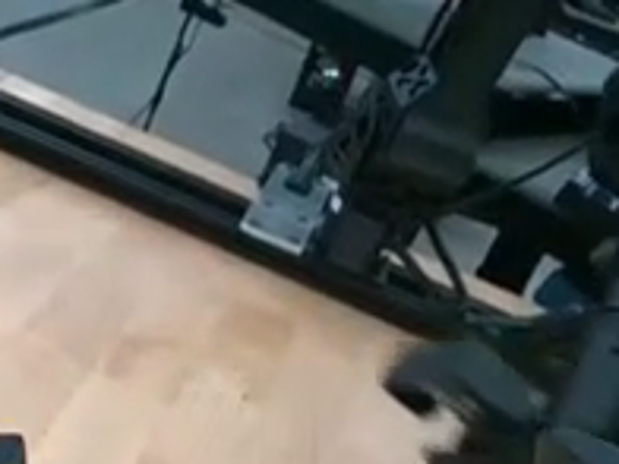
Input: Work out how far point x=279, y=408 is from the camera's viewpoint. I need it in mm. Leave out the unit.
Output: 579
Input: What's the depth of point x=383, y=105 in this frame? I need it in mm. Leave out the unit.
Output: 727
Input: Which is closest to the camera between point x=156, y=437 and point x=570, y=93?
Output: point x=156, y=437
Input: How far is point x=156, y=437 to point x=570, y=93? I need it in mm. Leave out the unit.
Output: 714
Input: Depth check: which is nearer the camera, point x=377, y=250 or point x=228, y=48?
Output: point x=377, y=250
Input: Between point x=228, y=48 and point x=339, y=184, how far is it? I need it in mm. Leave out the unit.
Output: 3853
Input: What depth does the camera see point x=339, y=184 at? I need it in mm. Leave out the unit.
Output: 776
